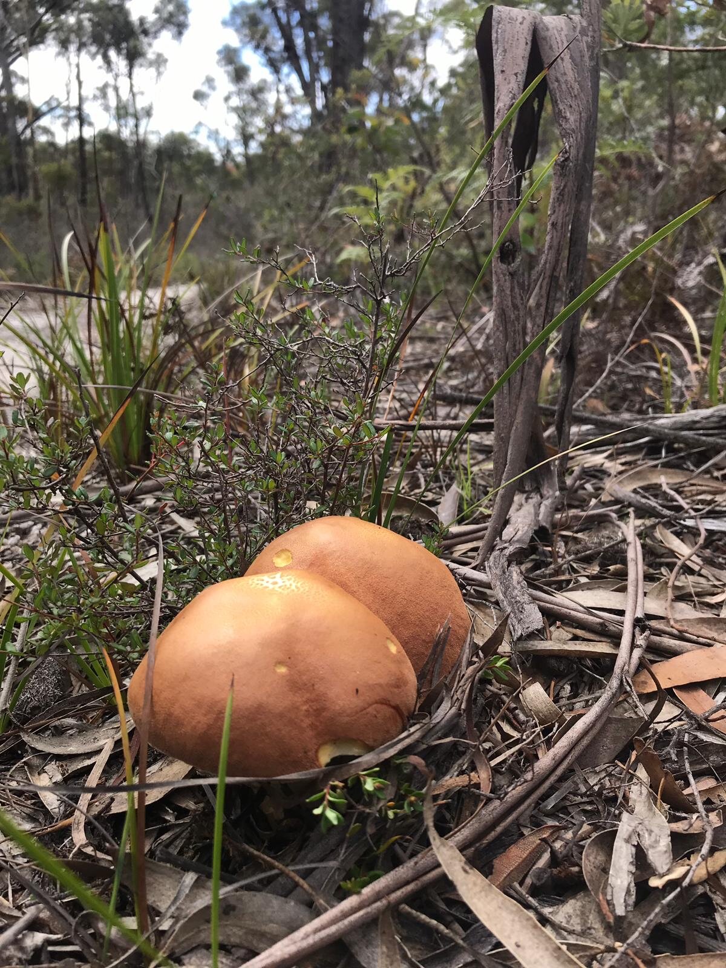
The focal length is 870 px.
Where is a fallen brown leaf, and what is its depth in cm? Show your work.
Position in the image: (521, 856)
Endpoints: (493, 884), (558, 824)
Apparent size = √((558 − 493)² + (884 − 824)²) = 88 px
Real size ≈ 4.6 cm
Depth = focal length × real size ÷ apparent size = 870 × 4.6 ÷ 88 = 45.5 cm
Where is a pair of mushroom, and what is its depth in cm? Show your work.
Position in the image: (302, 651)
Endpoints: (151, 732), (450, 575)
Apparent size = √((450 − 151)² + (732 − 575)²) = 338 px
Real size ≈ 16.9 cm
Depth = focal length × real size ÷ apparent size = 870 × 16.9 ÷ 338 = 43.5 cm
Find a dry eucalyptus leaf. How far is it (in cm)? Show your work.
Position in the image: (637, 835)
Endpoints: (619, 915), (643, 766)
Apparent size = √((643 − 619)² + (915 − 766)²) = 151 px
Real size ≈ 7.9 cm
Depth = focal length × real size ÷ apparent size = 870 × 7.9 ÷ 151 = 45.5 cm
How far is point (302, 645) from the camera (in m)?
0.428
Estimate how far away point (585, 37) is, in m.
0.667
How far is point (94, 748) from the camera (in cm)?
55.4
